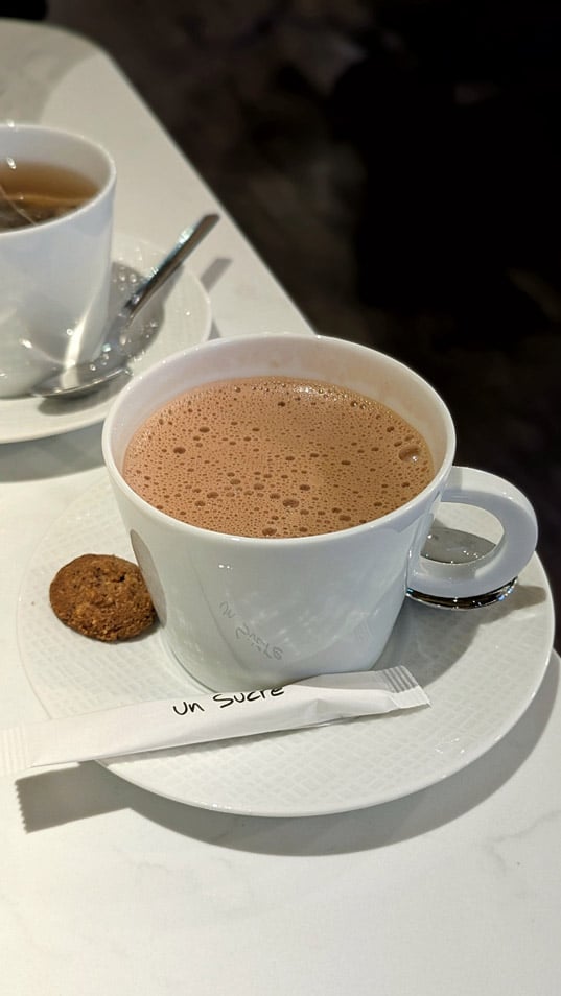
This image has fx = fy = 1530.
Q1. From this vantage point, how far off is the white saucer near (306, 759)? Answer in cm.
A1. From where the picture was taken, the white saucer near (306, 759) is about 39.7 cm away.

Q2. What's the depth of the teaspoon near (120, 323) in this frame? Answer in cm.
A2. The distance from the camera to the teaspoon near (120, 323) is 57.0 cm.

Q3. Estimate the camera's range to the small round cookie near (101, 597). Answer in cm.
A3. The small round cookie near (101, 597) has a depth from the camera of 43.3 cm.

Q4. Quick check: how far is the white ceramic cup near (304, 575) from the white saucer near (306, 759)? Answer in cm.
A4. Going straight from the white ceramic cup near (304, 575) to the white saucer near (306, 759) covers 4.9 cm.

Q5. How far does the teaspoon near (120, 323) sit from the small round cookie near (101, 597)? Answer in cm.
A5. In the real scene, the small round cookie near (101, 597) and the teaspoon near (120, 323) are separated by 16.6 cm, point to point.

